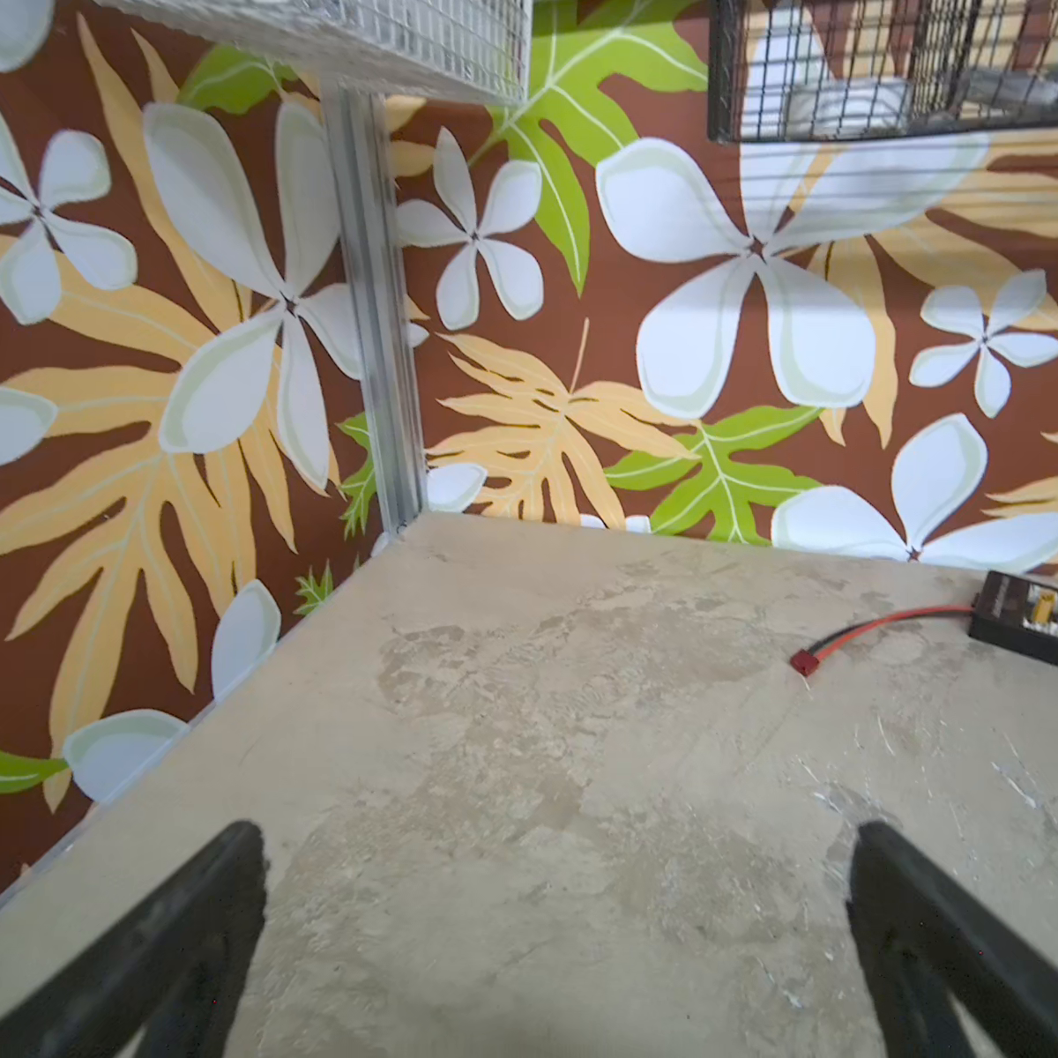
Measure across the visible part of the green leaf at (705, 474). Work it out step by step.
Real size ≈ 17.0 cm
Edges: (606, 473), (800, 475)
Size in the image = sqrt((800 - 606)^2 + (475 - 473)^2) = 194 px
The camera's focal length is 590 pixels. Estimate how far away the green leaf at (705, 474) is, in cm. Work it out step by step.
Distance = focal length * real size / size in the image = 590 * 17.0 / 194 = 51.7 cm
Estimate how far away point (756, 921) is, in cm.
23.5
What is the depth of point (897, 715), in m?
0.33
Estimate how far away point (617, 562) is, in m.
0.48
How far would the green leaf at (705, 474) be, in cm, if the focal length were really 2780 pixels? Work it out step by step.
Distance = focal length * real size / size in the image = 2780 * 17.0 / 194 = 243.6 cm
